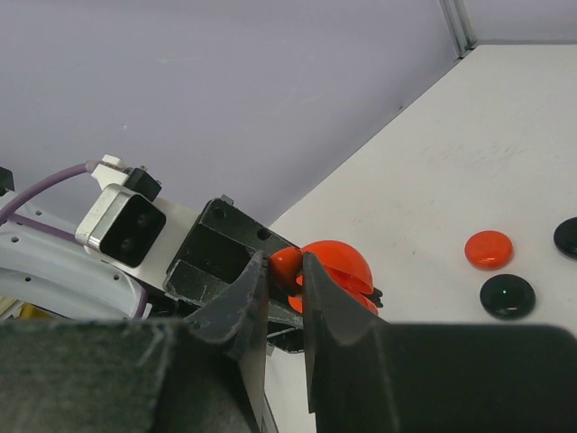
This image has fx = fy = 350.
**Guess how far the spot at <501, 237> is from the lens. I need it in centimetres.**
39.3 cm

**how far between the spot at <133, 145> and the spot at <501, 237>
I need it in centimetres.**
60.9 cm

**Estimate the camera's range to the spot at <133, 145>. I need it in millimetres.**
649 mm

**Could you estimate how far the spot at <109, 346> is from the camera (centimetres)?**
3.3 cm

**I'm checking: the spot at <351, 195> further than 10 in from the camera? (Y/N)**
Y

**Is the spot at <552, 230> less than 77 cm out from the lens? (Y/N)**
Y

